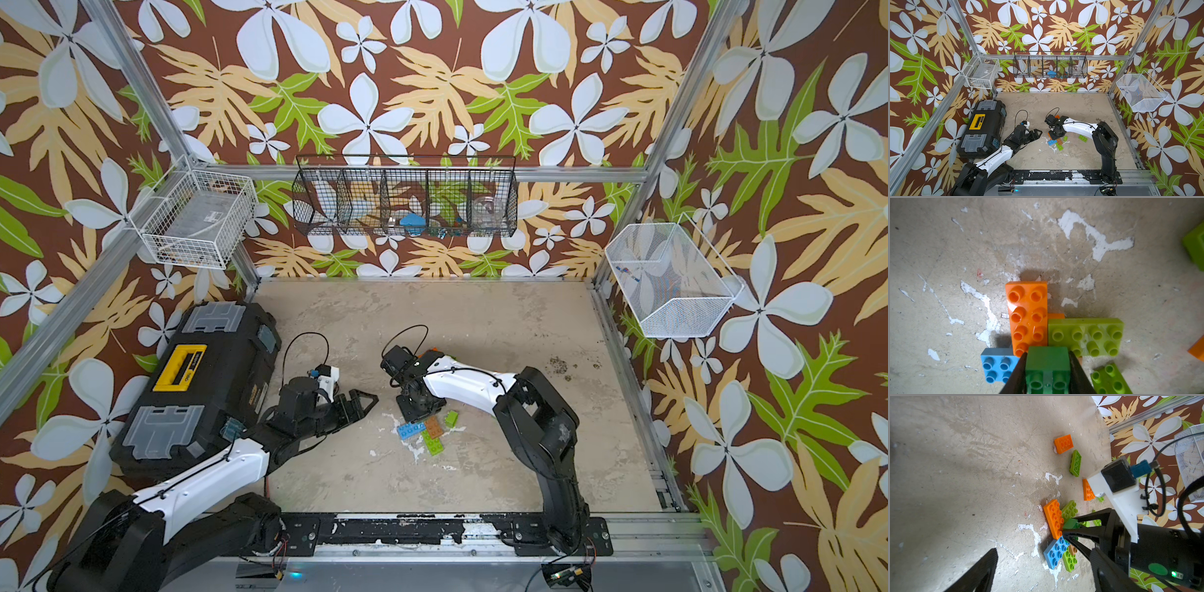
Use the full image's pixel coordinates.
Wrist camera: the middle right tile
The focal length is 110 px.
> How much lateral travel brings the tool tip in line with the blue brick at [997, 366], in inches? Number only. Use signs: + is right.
-1.9
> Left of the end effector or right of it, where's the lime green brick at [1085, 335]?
right
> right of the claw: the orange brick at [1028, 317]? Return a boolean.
False
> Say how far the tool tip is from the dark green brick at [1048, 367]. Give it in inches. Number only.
0.7
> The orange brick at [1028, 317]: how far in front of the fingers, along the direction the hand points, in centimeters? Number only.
0.9
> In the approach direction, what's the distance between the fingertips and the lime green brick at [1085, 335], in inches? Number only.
0.3
